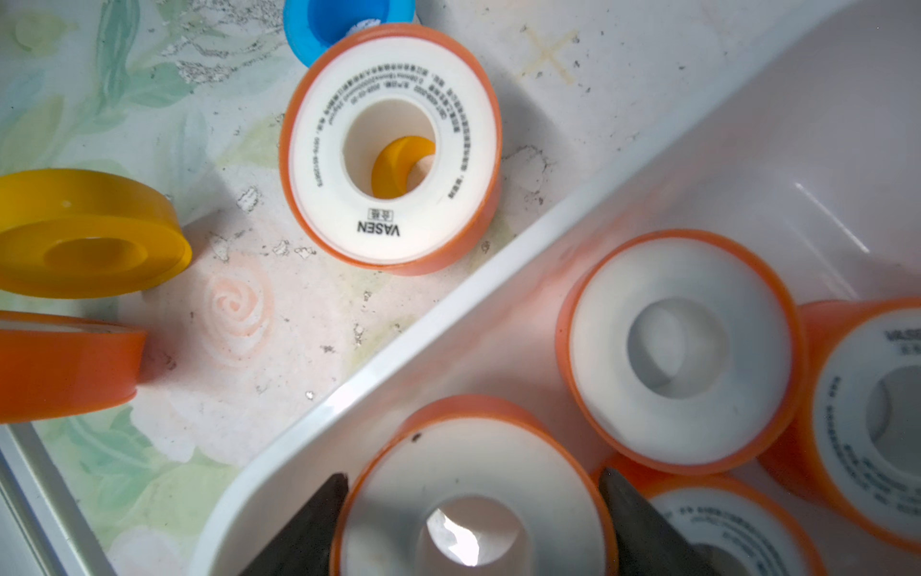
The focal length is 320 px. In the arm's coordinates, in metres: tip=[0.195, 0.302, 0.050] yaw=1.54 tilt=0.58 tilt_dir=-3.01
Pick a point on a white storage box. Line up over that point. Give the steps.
White storage box: at (399, 368)
Spot straight below the gripper: (476, 441)
Gap right in the image ≈ -0.015 m
Gap up in the image ≈ 0.033 m
Image right, in the arm's axes = (cos(yaw), sin(yaw)) = (cos(1.54), sin(1.54)) = (0.031, 1.000)
Image up, in the arm's axes = (-sin(yaw), cos(yaw)) = (-1.000, 0.031)
Move = gap right · image right + gap up · image up = -0.015 · (0.031, 1.000) + 0.033 · (-1.000, 0.031) = (-0.033, -0.014) m
New position = tip + move = (0.195, 0.302) + (-0.033, -0.014) = (0.162, 0.288) m
Length of the move = √((-0.033)² + (-0.014)²) = 0.036 m
Lined up before moving (within 0.02 m)? 0.036 ≥ 0.02, so no
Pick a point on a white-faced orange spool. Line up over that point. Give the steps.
White-faced orange spool: at (392, 150)
Spot straight below the gripper: (476, 441)
Gap right in the image ≈ -0.032 m
Gap up in the image ≈ 0.108 m
Image right, in the arm's axes = (cos(yaw), sin(yaw)) = (cos(1.54), sin(1.54)) = (0.031, 1.000)
Image up, in the arm's axes = (-sin(yaw), cos(yaw)) = (-1.000, 0.031)
Move = gap right · image right + gap up · image up = -0.032 · (0.031, 1.000) + 0.108 · (-1.000, 0.031) = (-0.109, -0.029) m
New position = tip + move = (0.195, 0.302) + (-0.109, -0.029) = (0.086, 0.273) m
Length of the move = √((-0.109)² + (-0.029)²) = 0.113 m
Lined up before moving (within 0.02 m)? 0.113 ≥ 0.02, so no
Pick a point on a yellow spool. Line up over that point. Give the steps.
Yellow spool: at (85, 234)
Spot straight below the gripper: (476, 441)
Gap right in the image ≈ -0.136 m
Gap up in the image ≈ 0.073 m
Image right, in the arm's axes = (cos(yaw), sin(yaw)) = (cos(1.54), sin(1.54)) = (0.031, 1.000)
Image up, in the arm's axes = (-sin(yaw), cos(yaw)) = (-1.000, 0.031)
Move = gap right · image right + gap up · image up = -0.136 · (0.031, 1.000) + 0.073 · (-1.000, 0.031) = (-0.077, -0.134) m
New position = tip + move = (0.195, 0.302) + (-0.077, -0.134) = (0.118, 0.168) m
Length of the move = √((-0.077)² + (-0.134)²) = 0.155 m
Lined up before moving (within 0.02 m)? 0.155 ≥ 0.02, so no
